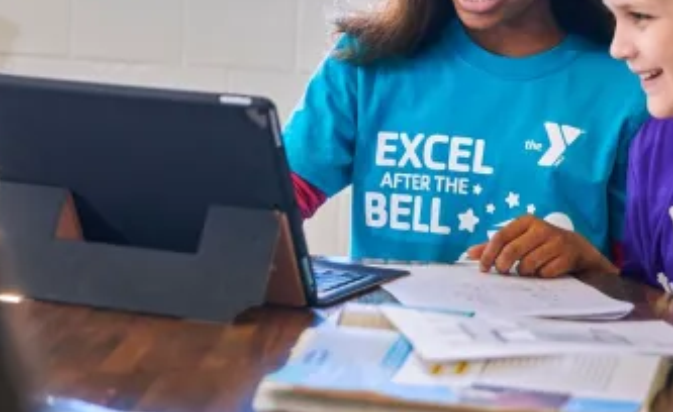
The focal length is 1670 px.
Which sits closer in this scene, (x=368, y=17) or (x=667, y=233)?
(x=667, y=233)

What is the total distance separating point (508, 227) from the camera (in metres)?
1.77

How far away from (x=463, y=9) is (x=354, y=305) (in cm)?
54

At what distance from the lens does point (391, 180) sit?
6.66 ft

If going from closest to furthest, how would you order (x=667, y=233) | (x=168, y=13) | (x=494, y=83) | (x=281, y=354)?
1. (x=281, y=354)
2. (x=667, y=233)
3. (x=494, y=83)
4. (x=168, y=13)

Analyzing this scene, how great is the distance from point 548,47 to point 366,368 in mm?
788

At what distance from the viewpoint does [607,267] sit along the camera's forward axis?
1.81 metres

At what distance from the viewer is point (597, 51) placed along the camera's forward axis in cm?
206

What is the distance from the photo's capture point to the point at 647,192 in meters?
1.78

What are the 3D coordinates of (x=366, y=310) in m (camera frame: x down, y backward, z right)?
(0.10, -1.61, 0.03)

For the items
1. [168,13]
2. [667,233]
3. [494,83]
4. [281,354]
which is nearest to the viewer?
[281,354]

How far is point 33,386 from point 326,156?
150cm

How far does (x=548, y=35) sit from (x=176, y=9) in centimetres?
110

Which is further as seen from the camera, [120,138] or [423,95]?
[423,95]

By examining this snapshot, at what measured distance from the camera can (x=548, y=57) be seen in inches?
80.6

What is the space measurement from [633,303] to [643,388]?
35 cm

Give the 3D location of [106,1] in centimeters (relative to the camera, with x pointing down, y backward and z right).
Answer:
(-37, -304, -42)

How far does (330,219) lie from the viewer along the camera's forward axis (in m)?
3.03

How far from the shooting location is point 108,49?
10.0 ft

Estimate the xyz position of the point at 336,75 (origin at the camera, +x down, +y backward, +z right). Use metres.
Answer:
(-0.16, -2.08, 0.00)

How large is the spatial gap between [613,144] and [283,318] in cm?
58

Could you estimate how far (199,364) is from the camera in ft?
4.72

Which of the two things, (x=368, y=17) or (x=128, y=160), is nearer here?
(x=128, y=160)
